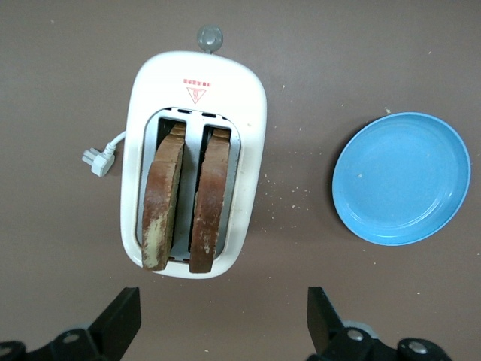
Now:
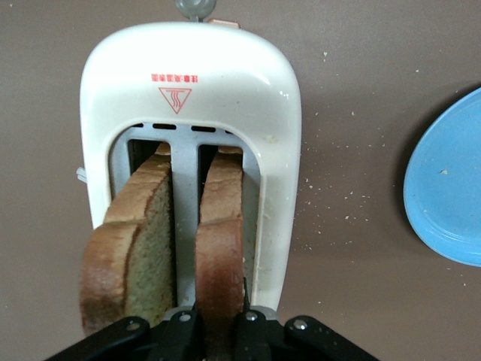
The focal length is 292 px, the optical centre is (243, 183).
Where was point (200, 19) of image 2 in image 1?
[211, 52]
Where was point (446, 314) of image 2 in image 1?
[362, 288]
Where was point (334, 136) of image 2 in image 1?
[287, 144]
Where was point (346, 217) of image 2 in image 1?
[293, 206]
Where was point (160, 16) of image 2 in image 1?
[169, 45]
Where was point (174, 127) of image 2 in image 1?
[191, 112]
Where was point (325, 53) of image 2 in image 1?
[284, 86]
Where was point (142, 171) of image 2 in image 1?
[168, 139]
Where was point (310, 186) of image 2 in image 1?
[268, 180]
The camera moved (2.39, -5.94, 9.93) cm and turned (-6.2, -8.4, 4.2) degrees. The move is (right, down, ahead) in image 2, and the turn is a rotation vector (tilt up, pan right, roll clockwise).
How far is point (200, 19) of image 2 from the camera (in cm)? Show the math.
Same point in image 1: (211, 52)
Lens distortion: small
With the camera's turn undone = (211, 52) rotated by (6.2, 8.4, -4.2) degrees = (242, 14)
Shift in x = 242 - 200 = 42 px
Pixels from centre = 242 - 243 = -1 px
Depth = (focal length * move right - pixels from centre * move ahead) / shift = (292 * 2.39 - (-1) * 9.93) / 42 = (697.88 - (-9.93)) / 42 = 707.81 / 42 = 16.9 cm
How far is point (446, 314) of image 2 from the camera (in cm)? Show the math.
Same point in image 1: (362, 288)
Lens distortion: small
With the camera's turn undone = (362, 288) rotated by (6.2, 8.4, -4.2) degrees = (417, 249)
Shift in y = 249 - 314 = -65 px
Pixels from centre = 249 - 183 = 66 px
Depth = (focal length * move down - pixels from centre * move ahead) / shift = (292 * (-5.94) - 66 * 9.93) / (-65) = (-1734.48 - 655.38) / (-65) = -2389.86 / (-65) = 36.8 cm
